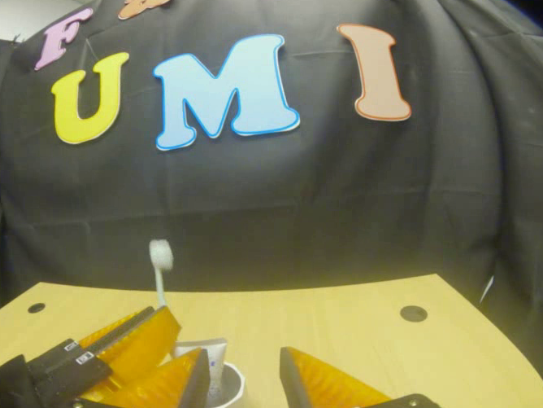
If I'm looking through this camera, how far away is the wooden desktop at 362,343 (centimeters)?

31.2 centimeters.

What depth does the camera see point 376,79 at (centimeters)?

52.8 centimeters.

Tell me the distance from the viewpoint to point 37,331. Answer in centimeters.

29.0 centimeters.

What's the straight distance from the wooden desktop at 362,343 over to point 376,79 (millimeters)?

621 millimeters.

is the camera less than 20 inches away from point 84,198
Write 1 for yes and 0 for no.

0

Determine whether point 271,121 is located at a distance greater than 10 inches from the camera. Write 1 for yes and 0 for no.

1

